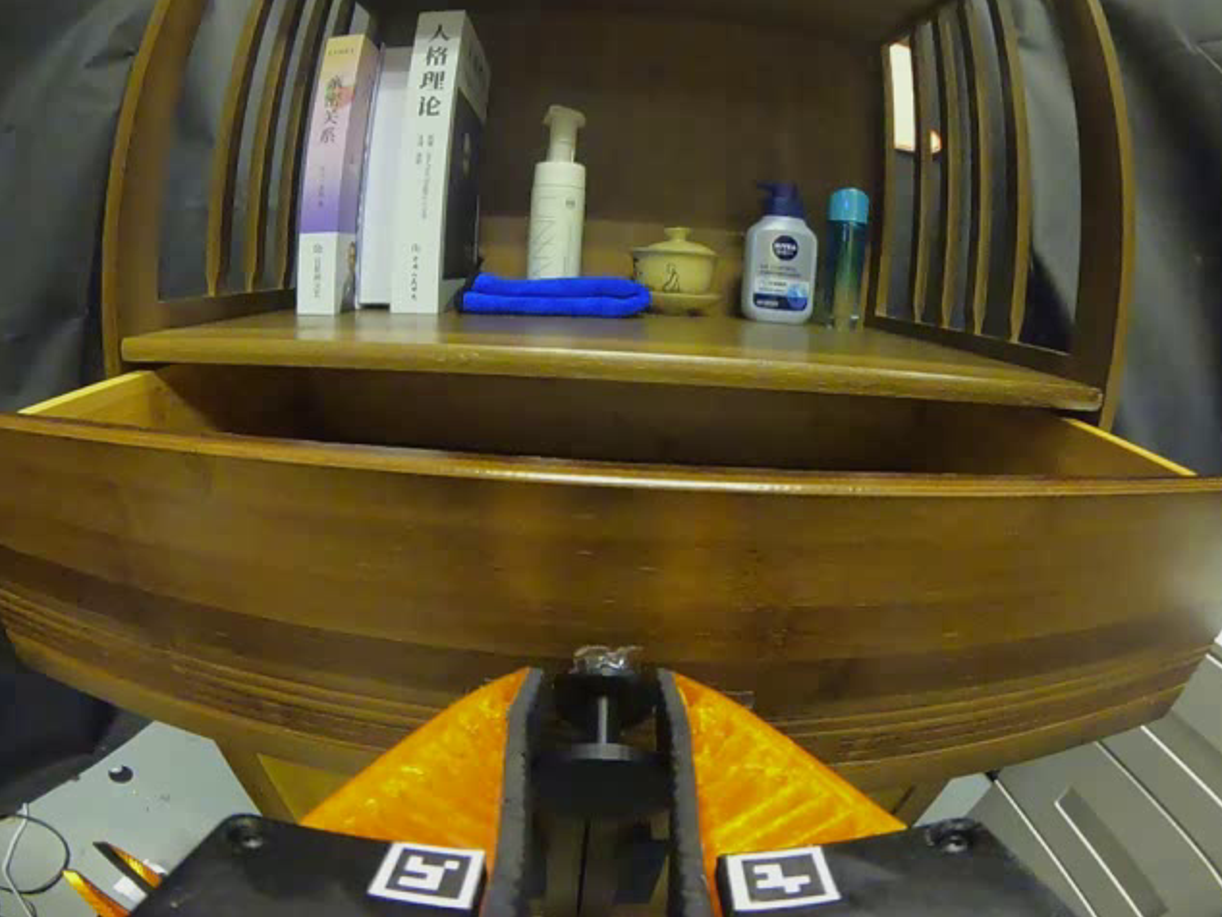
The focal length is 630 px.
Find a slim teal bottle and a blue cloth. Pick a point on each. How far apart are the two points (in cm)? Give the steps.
Slim teal bottle: at (846, 211), depth ~ 46.8 cm
Blue cloth: at (597, 298), depth ~ 42.7 cm
Gap across the image ~ 22.8 cm
Depth gap = 46.8 - 42.7 = 4.1 cm
Straight-line distance = sqrt(gap across the image**2 + depth gap**2) = sqrt(22.8**2 + 4.1**2) = 23.2 cm
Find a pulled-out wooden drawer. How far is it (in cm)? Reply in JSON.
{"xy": [288, 543], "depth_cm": 14.0}
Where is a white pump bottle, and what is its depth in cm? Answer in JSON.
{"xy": [555, 215], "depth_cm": 45.5}
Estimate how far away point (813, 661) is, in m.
0.15
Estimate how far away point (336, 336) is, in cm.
27.9
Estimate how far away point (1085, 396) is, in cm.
26.4
